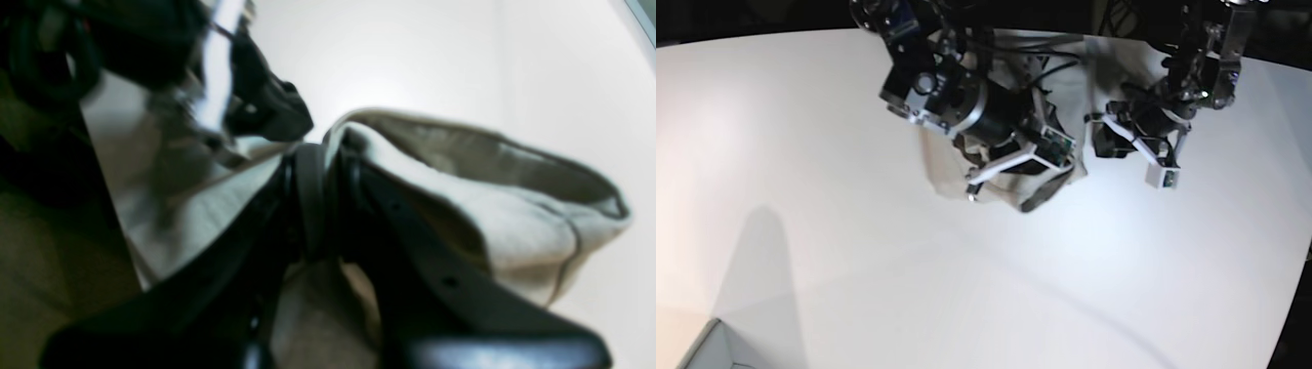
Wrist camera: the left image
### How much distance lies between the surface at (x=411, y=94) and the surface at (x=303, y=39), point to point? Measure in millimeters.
111 millimeters

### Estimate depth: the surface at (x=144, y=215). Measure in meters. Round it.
0.19 meters

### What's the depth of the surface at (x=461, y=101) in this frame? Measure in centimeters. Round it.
27 centimeters

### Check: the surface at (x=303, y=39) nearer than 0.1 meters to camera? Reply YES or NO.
NO

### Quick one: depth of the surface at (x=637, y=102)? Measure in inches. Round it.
13 inches

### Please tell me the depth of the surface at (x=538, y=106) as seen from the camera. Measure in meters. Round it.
0.29 meters

